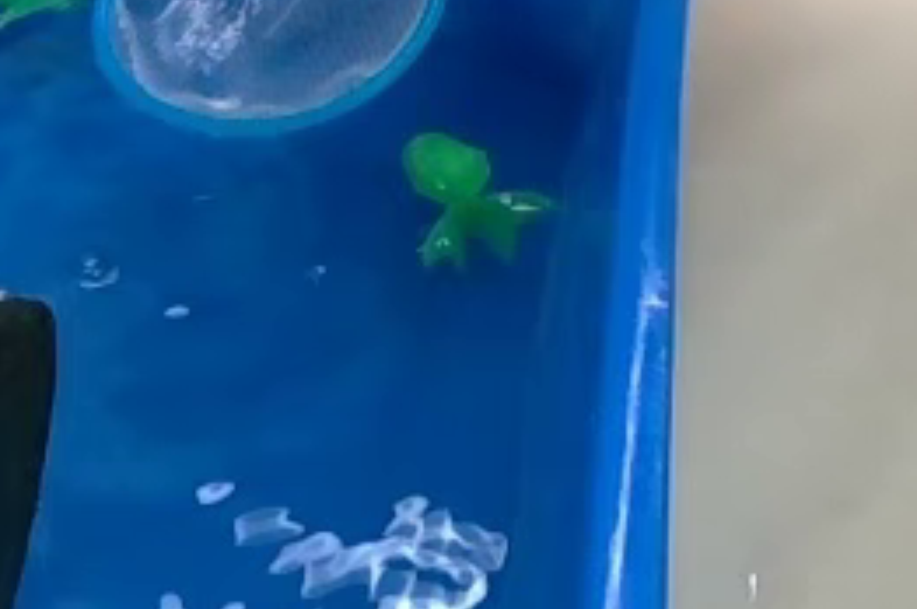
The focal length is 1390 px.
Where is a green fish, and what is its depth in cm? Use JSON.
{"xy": [446, 169], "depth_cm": 30.7}
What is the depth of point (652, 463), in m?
0.183
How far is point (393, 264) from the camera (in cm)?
29.6
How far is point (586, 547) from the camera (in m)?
0.177
